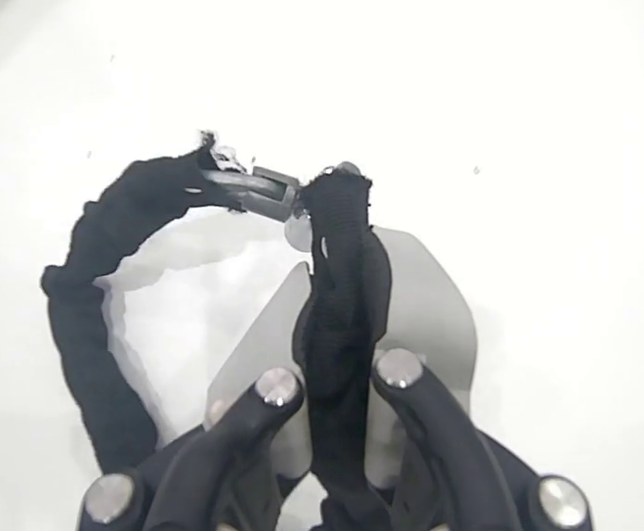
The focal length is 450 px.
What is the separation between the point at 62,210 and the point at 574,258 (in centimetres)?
28.2

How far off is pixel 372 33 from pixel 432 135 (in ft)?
0.23

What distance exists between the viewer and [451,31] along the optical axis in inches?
10.02

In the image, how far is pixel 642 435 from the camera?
0.24 m

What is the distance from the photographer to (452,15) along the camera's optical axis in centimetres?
25.6

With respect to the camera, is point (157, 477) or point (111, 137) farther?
point (111, 137)

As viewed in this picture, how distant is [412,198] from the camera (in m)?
0.24

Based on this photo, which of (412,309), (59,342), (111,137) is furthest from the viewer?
(111,137)

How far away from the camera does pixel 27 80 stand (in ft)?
0.80

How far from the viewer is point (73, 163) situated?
0.24 metres

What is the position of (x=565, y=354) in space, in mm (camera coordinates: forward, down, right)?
(240, 50, 136)

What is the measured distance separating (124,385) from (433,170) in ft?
0.65

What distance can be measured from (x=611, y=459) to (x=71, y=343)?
0.29m

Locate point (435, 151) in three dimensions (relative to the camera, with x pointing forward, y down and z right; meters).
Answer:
(0.247, -0.064, 0.064)

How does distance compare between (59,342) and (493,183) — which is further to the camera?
(493,183)

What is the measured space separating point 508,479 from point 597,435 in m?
0.21

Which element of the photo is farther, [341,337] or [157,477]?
[341,337]

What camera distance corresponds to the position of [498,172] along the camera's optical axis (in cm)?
24.8

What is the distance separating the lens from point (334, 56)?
250 millimetres

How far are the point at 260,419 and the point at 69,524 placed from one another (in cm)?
21.6

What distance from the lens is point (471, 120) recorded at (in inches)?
9.84

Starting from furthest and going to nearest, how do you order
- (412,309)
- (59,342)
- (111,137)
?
(111,137) > (59,342) > (412,309)

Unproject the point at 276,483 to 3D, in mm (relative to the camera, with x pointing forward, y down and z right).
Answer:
(84, 42, -9)
